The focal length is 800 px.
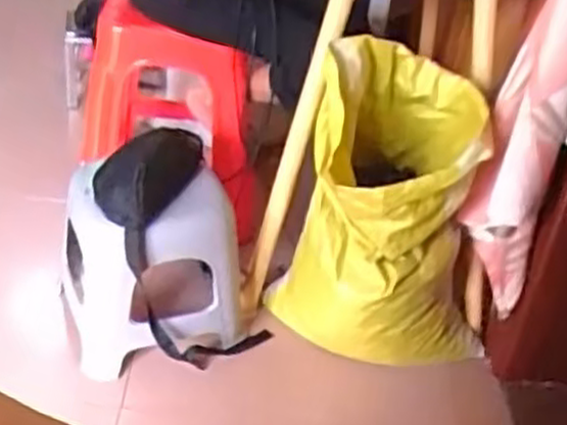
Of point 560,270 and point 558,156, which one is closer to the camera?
point 558,156

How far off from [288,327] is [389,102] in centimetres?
48.0

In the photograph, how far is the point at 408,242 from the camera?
4.440ft

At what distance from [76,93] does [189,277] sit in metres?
1.038

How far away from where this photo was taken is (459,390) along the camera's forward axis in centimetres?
159.2

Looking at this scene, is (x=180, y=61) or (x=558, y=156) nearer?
(x=558, y=156)

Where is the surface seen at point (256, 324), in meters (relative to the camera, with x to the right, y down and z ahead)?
(-0.054, 0.225, 1.601)

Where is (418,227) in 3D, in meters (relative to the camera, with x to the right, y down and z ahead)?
(0.219, 0.025, 1.315)

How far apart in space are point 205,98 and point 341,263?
0.616 meters

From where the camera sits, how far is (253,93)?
1.733 metres

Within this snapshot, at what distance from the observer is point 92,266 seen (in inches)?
56.09

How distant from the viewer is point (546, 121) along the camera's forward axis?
123.2 cm

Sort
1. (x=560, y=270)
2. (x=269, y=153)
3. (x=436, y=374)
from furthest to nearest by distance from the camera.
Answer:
1. (x=269, y=153)
2. (x=436, y=374)
3. (x=560, y=270)

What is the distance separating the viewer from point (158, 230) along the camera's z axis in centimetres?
136.8

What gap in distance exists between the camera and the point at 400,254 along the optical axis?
1379 millimetres

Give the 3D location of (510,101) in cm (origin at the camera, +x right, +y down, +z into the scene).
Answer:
(35.4, -17.3, 127.5)

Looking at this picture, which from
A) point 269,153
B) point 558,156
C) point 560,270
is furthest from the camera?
point 269,153

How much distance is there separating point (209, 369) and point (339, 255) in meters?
0.349

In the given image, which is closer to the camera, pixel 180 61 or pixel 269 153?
pixel 180 61

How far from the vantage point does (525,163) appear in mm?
1303

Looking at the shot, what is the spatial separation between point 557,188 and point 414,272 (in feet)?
0.929

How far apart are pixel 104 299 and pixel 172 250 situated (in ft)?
0.530

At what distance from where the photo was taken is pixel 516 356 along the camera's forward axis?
1596 millimetres
